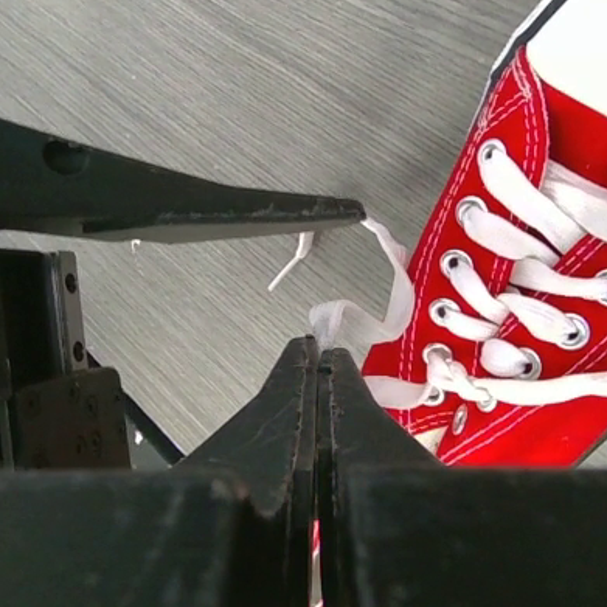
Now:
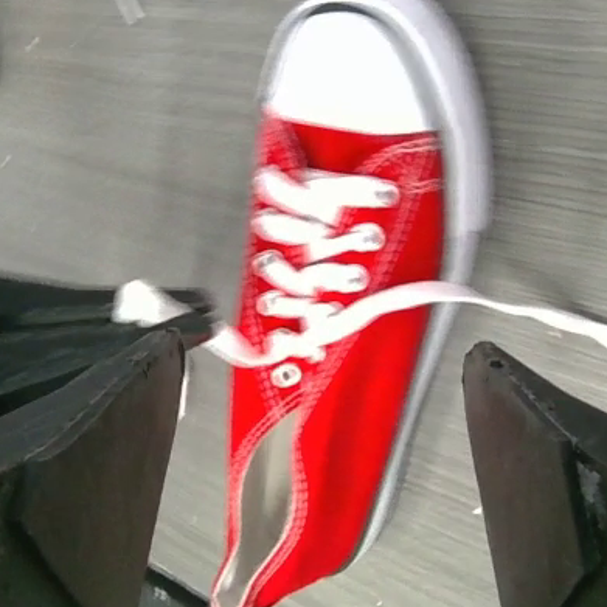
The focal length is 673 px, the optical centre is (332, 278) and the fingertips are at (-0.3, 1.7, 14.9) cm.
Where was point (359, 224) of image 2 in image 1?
[605, 268]
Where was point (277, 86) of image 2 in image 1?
[547, 23]
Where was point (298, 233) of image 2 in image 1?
[509, 243]
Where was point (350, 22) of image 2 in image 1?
out of view
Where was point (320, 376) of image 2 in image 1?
[482, 429]
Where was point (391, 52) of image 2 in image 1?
out of view
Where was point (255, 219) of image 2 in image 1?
[451, 200]
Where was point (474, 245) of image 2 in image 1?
out of view
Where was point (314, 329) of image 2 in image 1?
[490, 375]
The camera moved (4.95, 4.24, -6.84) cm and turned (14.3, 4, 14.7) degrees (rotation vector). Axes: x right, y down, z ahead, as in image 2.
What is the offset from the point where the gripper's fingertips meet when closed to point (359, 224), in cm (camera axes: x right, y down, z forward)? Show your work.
Same point in image 1: (605, 268)
Lens distortion: small
With the camera's turn undone = (605, 268) rotated by (-14.3, -4, -14.7) degrees = (566, 372)
Disparity in x = 566 - 359 = 207 px
Pixels from centre = 566 - 332 = 234 px
Depth = (focal length · move right - pixels from centre · move ahead) / disparity = (673 · 4.95 - 234 · (-6.84)) / 207 = (3331.35 - (-1600.56)) / 207 = 4931.91 / 207 = 23.8 cm
Right of the camera = (x - centre x) · depth / focal length = (359 - 332) · 23.8 / 673 = 1.0 cm
Down from the camera = (y - centre y) · depth / focal length = (224 - 278) · 23.8 / 673 = -1.9 cm
From the fingertips = (right, down, depth) - fingertips = (1.0, -1.9, 23.8) - (-0.3, 1.7, 14.9) = (1.3, -3.6, 8.9) cm
Is that point where the fingertips would close? no
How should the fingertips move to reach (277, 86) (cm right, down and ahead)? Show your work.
Same point in image 1: (547, 23)
Lens distortion: small
With the camera's turn undone = (547, 23) rotated by (-14.3, -4, -14.7) degrees = (439, 167)
Disparity in x = 439 - 277 = 162 px
Pixels from centre = 439 - 332 = 107 px
Depth = (focal length · move right - pixels from centre · move ahead) / disparity = (673 · 4.95 - 107 · (-6.84)) / 162 = (3331.35 - (-731.88)) / 162 = 4063.23 / 162 = 25.1 cm
Right of the camera = (x - centre x) · depth / focal length = (277 - 332) · 25.1 / 673 = -2.1 cm
Down from the camera = (y - centre y) · depth / focal length = (86 - 278) · 25.1 / 673 = -7.2 cm
From the fingertips = (right, down, depth) - fingertips = (-2.1, -7.2, 25.1) - (-0.3, 1.7, 14.9) = (-1.8, -8.9, 10.2) cm
Is that point where the fingertips would close? no
